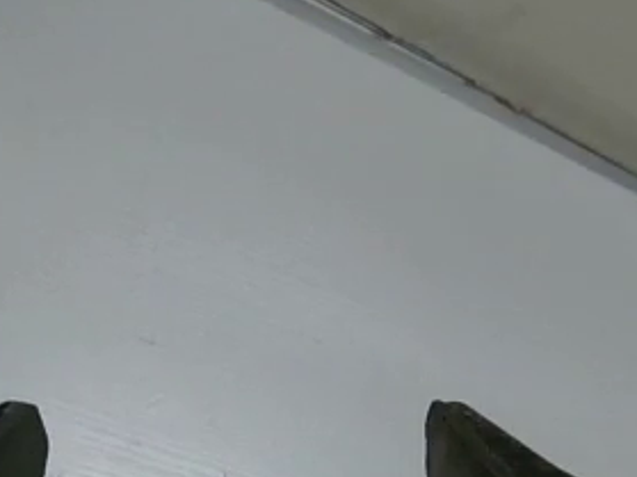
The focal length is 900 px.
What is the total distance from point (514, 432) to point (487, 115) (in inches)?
9.97

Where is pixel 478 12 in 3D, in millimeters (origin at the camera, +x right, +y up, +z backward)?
(115, 163, -673)

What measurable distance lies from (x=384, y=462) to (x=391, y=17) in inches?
13.31

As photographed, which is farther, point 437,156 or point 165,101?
point 437,156

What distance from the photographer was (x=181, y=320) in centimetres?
47.7

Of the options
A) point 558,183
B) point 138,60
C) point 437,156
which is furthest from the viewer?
point 558,183

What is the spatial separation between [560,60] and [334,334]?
0.314m

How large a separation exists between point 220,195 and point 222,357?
0.333 ft

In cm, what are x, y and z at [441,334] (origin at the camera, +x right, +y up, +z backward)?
(7.9, -6.2, -57.6)

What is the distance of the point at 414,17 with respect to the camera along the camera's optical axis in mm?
680

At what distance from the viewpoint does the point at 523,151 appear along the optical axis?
0.706 metres

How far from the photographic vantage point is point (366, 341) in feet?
1.773

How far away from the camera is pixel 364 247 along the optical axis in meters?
0.572

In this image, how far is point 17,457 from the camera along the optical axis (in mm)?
128

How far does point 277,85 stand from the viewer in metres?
0.593

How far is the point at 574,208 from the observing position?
2.331ft

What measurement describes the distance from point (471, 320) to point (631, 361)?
15.4 cm

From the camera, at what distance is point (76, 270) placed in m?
0.457

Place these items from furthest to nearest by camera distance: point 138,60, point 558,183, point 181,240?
1. point 558,183
2. point 138,60
3. point 181,240

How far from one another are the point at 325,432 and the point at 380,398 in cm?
4.7

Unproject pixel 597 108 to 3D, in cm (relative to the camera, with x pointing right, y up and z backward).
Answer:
(22.4, 10.3, -74.6)

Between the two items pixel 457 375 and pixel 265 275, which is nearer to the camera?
pixel 265 275
